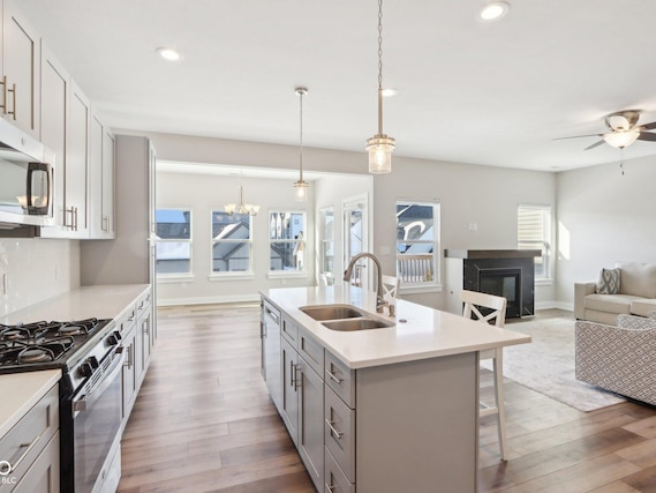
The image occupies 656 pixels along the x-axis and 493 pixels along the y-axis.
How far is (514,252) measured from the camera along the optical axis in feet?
19.6

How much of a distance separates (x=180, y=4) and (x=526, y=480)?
3.34 m

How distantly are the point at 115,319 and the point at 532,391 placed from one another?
3.35m

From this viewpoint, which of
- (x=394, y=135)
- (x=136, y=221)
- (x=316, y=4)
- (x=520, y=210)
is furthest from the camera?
(x=520, y=210)

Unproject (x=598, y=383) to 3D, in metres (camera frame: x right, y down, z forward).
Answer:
(2.39, 1.21, 3.13)

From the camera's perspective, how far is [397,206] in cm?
594

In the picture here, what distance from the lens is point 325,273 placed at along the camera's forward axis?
806 centimetres

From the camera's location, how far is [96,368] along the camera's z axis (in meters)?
1.58

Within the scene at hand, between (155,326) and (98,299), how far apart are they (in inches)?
58.7

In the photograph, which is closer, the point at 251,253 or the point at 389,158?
the point at 389,158

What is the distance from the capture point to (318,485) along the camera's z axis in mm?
1839

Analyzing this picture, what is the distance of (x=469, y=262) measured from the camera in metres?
5.72

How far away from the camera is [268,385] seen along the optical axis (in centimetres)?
301

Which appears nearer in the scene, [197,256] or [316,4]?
[316,4]

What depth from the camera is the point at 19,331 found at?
1.71 metres

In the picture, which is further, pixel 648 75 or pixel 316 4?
pixel 648 75

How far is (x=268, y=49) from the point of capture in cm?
253

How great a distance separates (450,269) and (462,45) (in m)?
4.13

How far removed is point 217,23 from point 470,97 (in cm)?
232

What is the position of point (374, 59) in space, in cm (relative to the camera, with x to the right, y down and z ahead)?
(34, -139, 267)

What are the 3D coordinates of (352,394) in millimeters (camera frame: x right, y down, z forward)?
(99, 597, 1451)

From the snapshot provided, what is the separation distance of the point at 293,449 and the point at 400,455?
1097mm

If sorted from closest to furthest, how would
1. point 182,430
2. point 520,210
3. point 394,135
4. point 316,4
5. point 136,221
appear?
point 316,4
point 182,430
point 136,221
point 394,135
point 520,210
